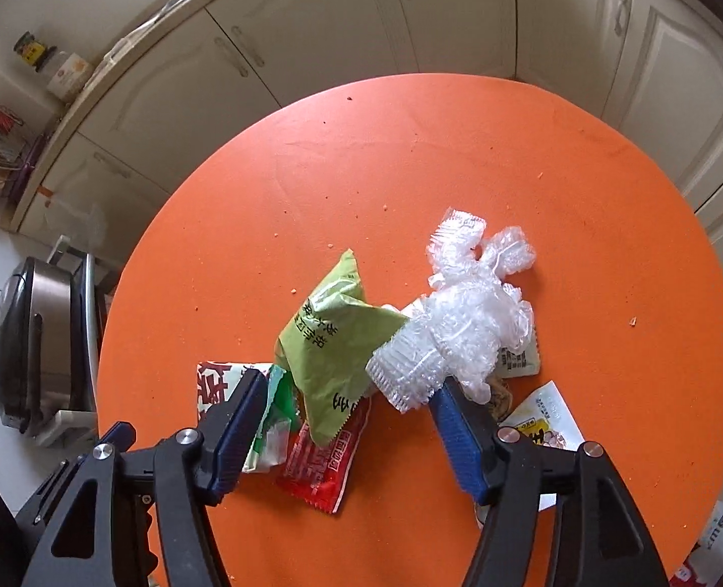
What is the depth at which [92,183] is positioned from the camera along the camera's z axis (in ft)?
1.937

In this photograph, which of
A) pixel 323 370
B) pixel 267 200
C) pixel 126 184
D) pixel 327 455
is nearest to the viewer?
pixel 323 370

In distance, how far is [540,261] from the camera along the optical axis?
140 millimetres

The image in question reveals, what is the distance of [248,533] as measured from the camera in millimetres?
145

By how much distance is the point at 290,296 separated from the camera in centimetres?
17.8

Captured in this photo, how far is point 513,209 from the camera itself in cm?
15.1

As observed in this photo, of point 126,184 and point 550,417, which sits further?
point 126,184

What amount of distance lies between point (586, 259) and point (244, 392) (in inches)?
6.70

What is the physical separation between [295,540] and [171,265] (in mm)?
223

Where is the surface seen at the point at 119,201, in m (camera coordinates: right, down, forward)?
(-0.735, -0.282, 0.703)

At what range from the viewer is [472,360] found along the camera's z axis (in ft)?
0.331

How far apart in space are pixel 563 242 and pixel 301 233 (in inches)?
6.03

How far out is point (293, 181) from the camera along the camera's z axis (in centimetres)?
20.0

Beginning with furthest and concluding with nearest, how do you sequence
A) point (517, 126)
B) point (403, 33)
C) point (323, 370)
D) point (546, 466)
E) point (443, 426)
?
point (403, 33), point (517, 126), point (323, 370), point (443, 426), point (546, 466)

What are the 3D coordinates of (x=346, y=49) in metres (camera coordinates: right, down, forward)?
(-0.028, -0.624, 0.611)

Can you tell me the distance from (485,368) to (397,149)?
144 mm

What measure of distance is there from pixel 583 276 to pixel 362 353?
0.119 m

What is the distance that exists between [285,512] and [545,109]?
0.305m

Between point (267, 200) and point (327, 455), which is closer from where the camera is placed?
point (327, 455)

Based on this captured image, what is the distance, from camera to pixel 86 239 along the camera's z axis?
0.572 meters

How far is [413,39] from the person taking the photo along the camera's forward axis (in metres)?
0.629

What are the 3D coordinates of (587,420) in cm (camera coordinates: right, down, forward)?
(11.2, 6.2, 11.3)
